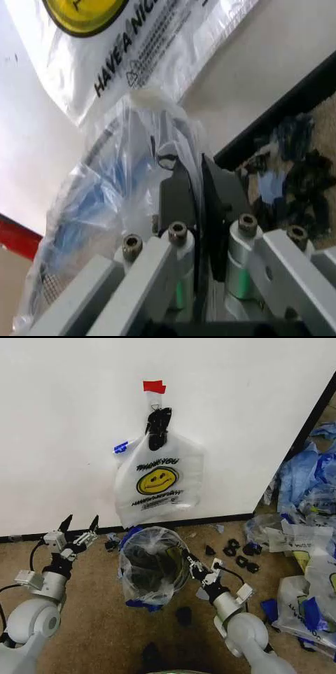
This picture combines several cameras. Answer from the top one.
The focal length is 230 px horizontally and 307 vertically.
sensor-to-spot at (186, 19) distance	30cm
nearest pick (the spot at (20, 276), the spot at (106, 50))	the spot at (106, 50)
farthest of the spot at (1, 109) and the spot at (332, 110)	the spot at (1, 109)
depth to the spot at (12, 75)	45cm
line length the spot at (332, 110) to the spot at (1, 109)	65cm
